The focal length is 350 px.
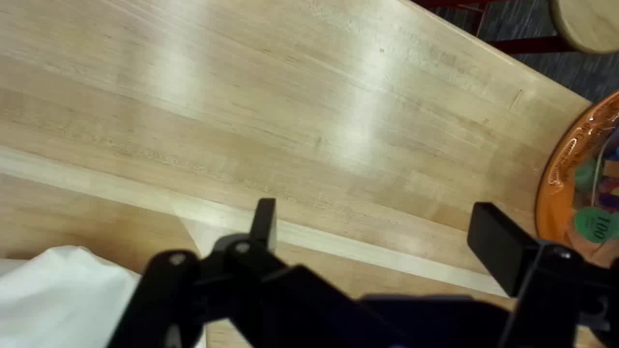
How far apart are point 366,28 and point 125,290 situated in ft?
1.060

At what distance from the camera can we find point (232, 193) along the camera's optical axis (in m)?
0.380

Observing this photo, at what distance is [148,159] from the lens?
0.347 m

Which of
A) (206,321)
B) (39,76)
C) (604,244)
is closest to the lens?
(206,321)

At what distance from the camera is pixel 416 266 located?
47.8cm

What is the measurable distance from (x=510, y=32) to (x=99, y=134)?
5.006ft

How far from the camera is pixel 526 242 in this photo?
126 millimetres

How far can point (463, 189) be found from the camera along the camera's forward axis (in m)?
0.451

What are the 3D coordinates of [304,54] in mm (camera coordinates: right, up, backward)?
(-6, 116, -343)

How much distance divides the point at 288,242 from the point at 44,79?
28.2 centimetres

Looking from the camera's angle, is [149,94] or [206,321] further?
[149,94]

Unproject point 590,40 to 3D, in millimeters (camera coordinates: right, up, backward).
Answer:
(674, 321, -854)

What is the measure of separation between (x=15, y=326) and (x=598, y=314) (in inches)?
14.86

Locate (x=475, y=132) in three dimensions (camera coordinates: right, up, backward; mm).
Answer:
(197, 50, -423)

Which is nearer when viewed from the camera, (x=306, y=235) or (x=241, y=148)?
(x=241, y=148)

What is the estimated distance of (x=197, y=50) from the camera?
0.322 m

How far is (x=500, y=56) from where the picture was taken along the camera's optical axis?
1.294 feet

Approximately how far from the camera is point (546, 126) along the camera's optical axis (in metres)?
0.444

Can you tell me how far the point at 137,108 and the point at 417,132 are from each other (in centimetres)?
29.2

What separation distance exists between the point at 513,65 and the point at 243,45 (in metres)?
0.300

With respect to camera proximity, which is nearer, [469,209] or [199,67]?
[199,67]

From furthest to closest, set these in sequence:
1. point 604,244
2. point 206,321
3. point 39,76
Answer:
point 604,244
point 39,76
point 206,321

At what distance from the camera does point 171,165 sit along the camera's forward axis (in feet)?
1.162
